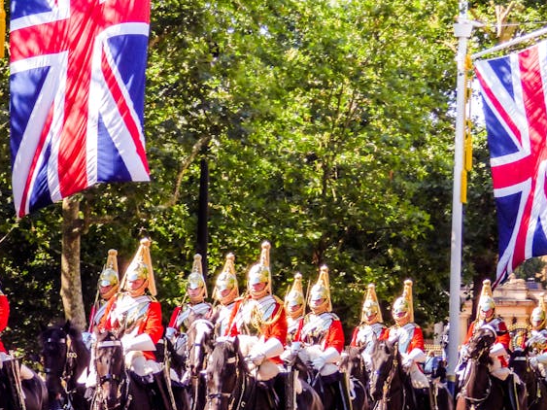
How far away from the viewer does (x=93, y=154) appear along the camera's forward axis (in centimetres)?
1681

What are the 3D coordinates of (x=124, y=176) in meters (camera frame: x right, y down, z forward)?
(-1.50, -0.29, 16.61)

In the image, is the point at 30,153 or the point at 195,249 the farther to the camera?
the point at 195,249

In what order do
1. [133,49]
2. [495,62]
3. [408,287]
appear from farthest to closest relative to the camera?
1. [495,62]
2. [408,287]
3. [133,49]

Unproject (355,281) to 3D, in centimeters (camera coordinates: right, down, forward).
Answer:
(211, 197, 4266)

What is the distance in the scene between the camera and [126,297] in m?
16.9

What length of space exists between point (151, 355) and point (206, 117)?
1595 centimetres

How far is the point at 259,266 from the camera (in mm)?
17005

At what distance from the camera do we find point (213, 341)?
54.2ft

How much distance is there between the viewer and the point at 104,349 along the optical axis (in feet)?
53.8

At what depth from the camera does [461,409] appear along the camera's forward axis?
2237cm

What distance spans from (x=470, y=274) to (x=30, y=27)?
2906cm

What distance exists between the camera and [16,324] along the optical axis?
39.8 m

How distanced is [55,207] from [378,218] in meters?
10.6

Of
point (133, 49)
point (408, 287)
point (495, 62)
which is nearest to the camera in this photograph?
point (133, 49)

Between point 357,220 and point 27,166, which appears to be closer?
point 27,166

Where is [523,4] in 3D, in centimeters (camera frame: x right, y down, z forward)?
(695, -558, 4592)

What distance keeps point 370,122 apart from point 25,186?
25.6 m

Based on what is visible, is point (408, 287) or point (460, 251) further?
point (460, 251)

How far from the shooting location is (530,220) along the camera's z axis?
28189 millimetres

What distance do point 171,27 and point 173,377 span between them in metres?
13.5

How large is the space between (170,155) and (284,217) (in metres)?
7.82

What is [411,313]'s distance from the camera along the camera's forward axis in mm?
21738
